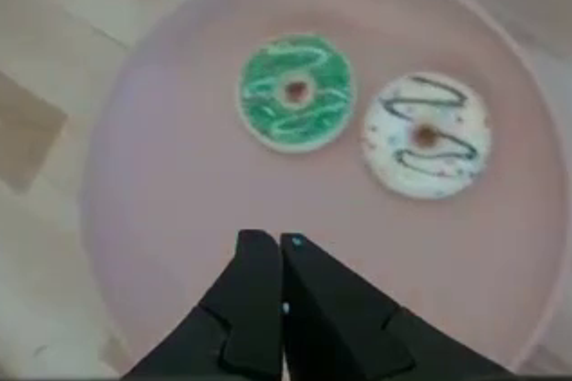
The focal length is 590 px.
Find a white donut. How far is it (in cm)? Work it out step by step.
Pixel: (426, 138)
Edge pixels: (363, 135), (489, 135)
Size in pixels = 489 - 363 = 126 px
Physical size ~ 4.7 cm
Depth = focal length * physical size / size in pixels = 590 * 4.7 / 126 = 22.0 cm
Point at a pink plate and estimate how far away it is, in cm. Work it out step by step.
Pixel: (462, 255)
Edge pixels: (92, 152), (564, 166)
Size in pixels = sqrt((564 - 92)**2 + (166 - 152)**2) = 472 px
Physical size ~ 18.8 cm
Depth = focal length * physical size / size in pixels = 590 * 18.8 / 472 = 23.5 cm
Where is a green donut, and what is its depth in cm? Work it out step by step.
Pixel: (298, 89)
Edge pixels: (296, 35), (296, 152)
Size in pixels = 152 - 35 = 117 px
Physical size ~ 4.8 cm
Depth = focal length * physical size / size in pixels = 590 * 4.8 / 117 = 24.2 cm
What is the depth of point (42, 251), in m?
0.288
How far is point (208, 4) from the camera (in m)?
0.252
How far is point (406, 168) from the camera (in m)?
0.226
